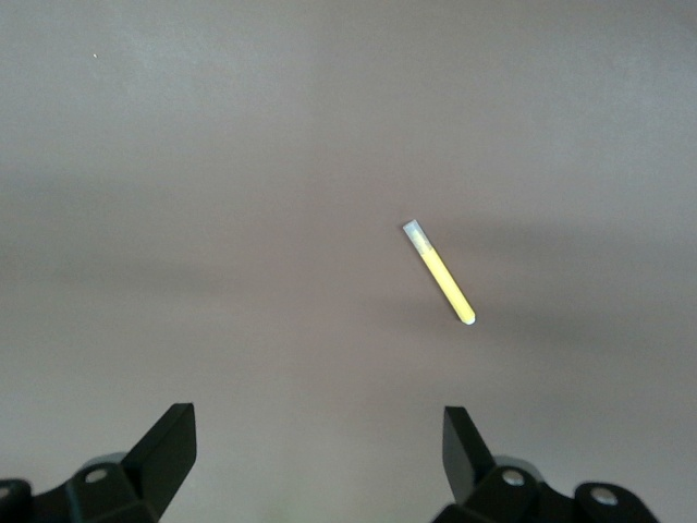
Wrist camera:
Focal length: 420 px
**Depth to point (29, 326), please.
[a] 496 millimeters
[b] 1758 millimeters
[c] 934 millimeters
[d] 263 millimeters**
[a]

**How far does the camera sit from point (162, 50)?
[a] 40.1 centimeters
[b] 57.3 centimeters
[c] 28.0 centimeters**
[a]

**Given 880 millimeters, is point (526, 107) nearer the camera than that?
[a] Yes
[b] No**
[a]

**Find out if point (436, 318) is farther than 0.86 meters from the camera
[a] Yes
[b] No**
[b]

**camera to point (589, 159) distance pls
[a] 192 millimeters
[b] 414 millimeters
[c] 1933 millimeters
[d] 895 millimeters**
[b]

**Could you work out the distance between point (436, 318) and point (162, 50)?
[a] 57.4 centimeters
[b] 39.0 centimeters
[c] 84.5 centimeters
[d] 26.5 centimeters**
[b]

